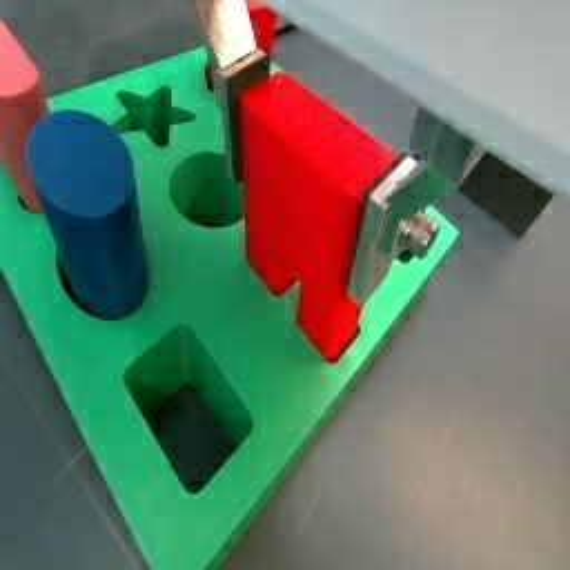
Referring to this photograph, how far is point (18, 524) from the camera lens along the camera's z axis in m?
0.161

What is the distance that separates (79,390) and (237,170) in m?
0.098

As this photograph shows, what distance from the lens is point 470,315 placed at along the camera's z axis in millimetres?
270

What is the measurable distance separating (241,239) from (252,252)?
0.067 feet

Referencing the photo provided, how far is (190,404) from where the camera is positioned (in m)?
0.199

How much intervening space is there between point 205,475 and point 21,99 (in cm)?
15.7

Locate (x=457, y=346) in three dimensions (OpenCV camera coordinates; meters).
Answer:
(0.131, 0.032, 0.253)

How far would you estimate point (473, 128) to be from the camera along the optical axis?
0.065m

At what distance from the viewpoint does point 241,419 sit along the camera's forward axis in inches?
6.50

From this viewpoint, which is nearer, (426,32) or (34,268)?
(426,32)

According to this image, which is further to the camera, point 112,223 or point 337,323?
point 337,323

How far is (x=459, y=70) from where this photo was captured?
63mm

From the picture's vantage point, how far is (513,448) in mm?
221

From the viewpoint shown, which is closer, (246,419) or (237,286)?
(246,419)

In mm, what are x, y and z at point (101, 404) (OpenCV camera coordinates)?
(-74, 36, 144)

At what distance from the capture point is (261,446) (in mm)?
148

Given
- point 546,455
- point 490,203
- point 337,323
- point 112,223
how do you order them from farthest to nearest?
1. point 490,203
2. point 546,455
3. point 337,323
4. point 112,223

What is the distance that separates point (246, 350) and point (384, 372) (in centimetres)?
10.9

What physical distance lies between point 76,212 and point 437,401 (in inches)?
8.63

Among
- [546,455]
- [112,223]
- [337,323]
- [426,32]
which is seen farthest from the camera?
[546,455]

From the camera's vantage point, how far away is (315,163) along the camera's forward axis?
120 millimetres

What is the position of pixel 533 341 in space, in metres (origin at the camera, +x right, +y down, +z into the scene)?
(0.197, 0.032, 0.267)

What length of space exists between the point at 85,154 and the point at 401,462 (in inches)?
7.95
